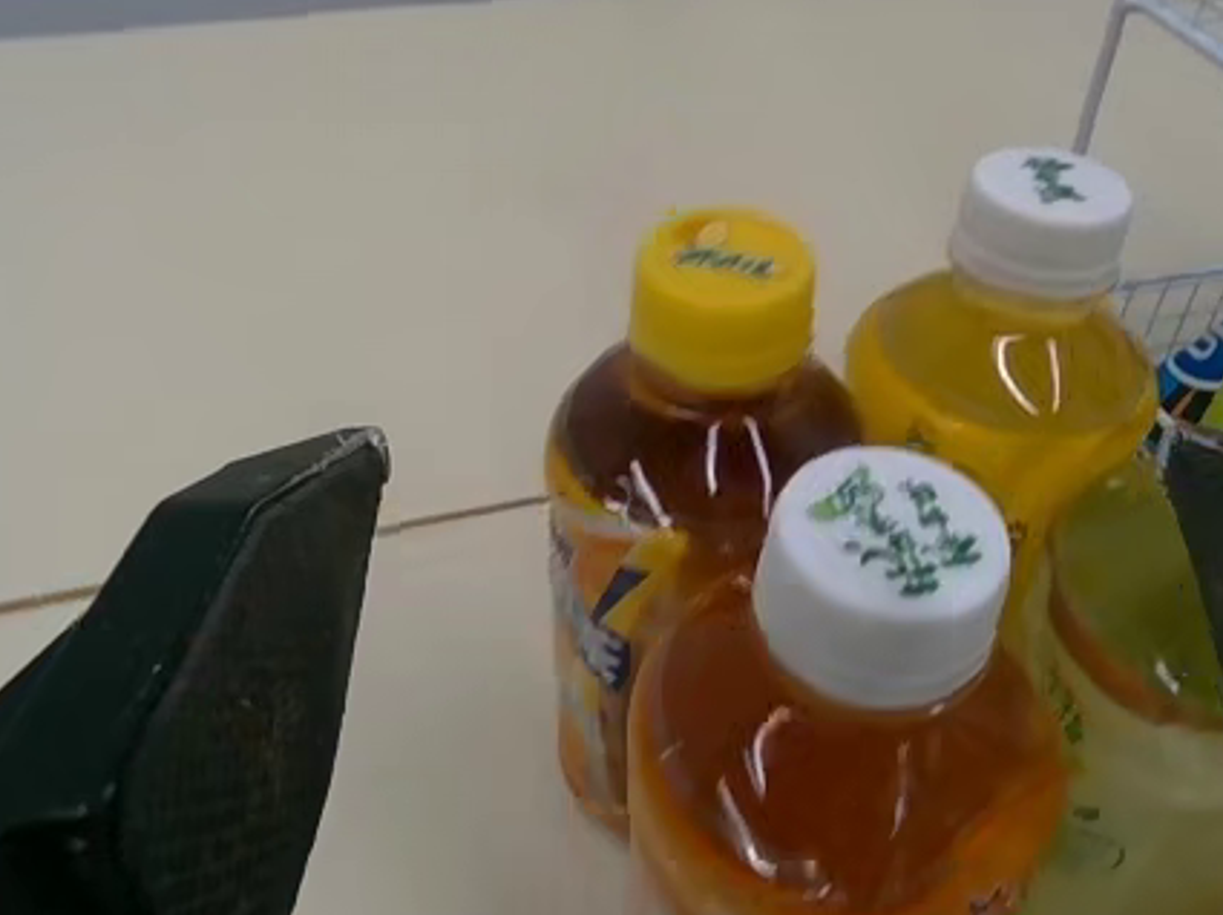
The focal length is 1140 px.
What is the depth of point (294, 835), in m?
0.077
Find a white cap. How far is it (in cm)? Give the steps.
Position in the image: (884, 562)
Edge pixels: (846, 704), (917, 455)
Size in pixels = √((917 − 846)² + (704 − 455)²) = 259 px
True size ≈ 3.2 cm
Distance = focal length × true size / size in pixels = 1140 × 3.2 / 259 = 14.1 cm
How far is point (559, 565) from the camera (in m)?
0.212
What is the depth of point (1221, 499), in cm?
9.3
